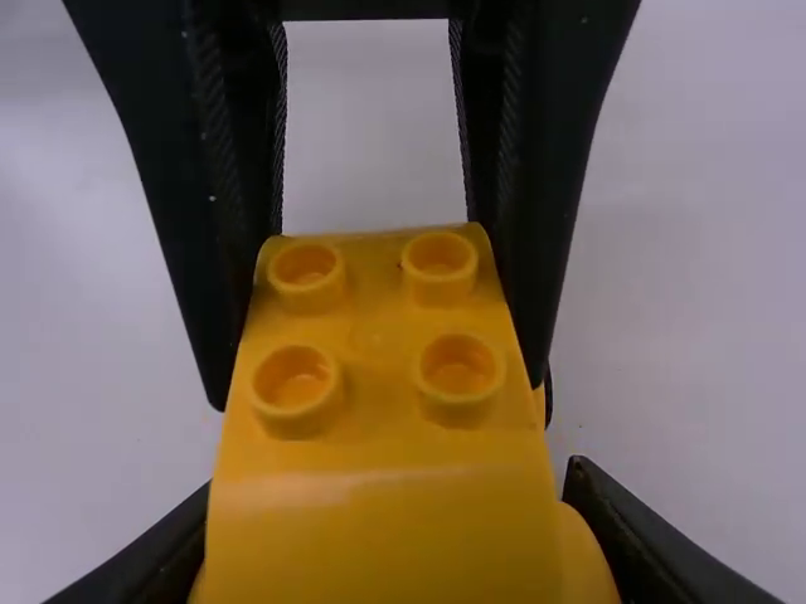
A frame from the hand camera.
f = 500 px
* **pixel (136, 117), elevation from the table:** 3 inches
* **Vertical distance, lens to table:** 4 inches
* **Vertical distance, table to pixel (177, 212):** 3 inches
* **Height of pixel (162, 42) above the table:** 3 inches
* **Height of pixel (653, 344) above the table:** 0 inches
